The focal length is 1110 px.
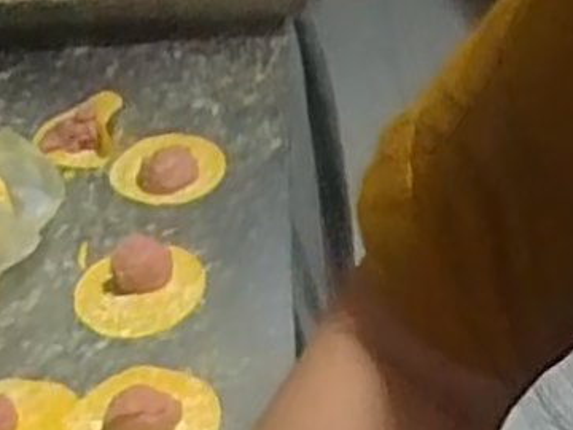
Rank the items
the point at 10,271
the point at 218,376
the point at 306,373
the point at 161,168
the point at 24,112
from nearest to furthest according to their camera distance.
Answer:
the point at 306,373 → the point at 218,376 → the point at 10,271 → the point at 161,168 → the point at 24,112

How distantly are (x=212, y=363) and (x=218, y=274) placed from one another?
8.0cm

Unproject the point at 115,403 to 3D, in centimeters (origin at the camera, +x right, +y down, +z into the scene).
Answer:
(-9.4, 10.4, 62.3)

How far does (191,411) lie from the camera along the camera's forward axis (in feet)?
2.055

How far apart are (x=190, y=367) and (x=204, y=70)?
1.077ft

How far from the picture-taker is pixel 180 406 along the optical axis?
62.5 cm

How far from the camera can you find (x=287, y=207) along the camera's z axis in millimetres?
775

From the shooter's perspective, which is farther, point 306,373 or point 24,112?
point 24,112

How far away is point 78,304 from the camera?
703 millimetres

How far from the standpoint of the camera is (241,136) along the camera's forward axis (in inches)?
33.21

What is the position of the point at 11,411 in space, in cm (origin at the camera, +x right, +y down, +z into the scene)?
(-15.1, 10.8, 62.2)

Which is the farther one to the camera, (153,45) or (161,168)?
(153,45)

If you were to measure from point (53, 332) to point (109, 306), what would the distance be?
1.45 inches

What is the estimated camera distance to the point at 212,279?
0.712 metres

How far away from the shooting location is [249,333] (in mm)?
673

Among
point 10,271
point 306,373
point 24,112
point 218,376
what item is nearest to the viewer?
point 306,373

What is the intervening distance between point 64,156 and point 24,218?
5.26 inches

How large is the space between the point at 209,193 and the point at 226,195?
1.8 cm

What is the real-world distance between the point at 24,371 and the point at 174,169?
20.0cm

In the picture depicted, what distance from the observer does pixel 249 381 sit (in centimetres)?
64.5

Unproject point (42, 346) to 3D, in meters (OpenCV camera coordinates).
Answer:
(-0.148, 0.079, 0.683)

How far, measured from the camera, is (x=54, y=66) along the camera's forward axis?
0.924 metres
